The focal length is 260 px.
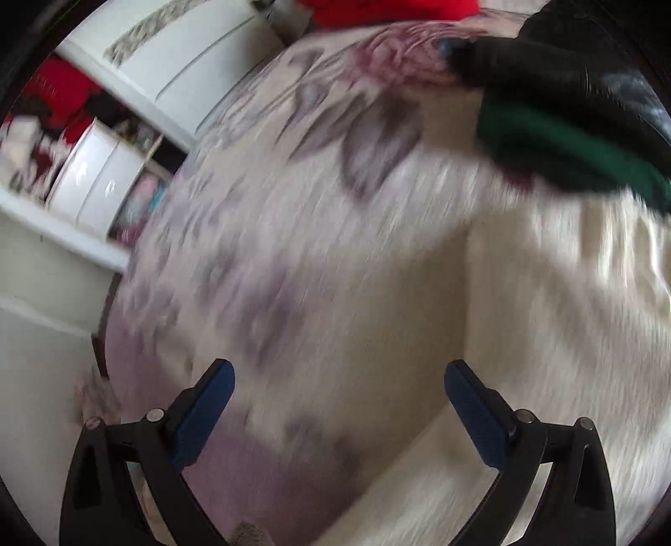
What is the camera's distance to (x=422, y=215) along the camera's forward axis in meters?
0.265

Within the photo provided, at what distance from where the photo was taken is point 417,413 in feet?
0.662

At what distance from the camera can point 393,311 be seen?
0.247 meters

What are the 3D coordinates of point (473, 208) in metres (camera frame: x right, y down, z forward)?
(0.152, -0.079, 0.244)

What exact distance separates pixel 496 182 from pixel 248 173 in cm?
41.3

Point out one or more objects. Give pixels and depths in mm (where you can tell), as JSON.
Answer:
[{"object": "floral purple cover", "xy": [268, 219], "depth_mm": 365}, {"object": "cream garment", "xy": [557, 318]}]

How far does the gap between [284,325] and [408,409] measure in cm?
16.7

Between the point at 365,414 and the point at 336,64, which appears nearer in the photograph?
the point at 365,414

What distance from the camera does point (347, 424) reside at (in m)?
0.225

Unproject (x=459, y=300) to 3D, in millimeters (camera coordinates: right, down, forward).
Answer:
(118, 19, 220)

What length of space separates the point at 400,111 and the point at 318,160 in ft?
0.516

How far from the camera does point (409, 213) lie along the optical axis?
0.894 feet

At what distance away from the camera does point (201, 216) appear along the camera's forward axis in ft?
1.499

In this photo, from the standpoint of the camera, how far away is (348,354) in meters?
0.250

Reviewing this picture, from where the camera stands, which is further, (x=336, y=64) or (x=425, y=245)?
(x=336, y=64)

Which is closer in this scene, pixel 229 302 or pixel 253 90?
pixel 229 302

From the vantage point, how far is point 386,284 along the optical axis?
0.847 feet

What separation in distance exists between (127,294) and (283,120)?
581mm
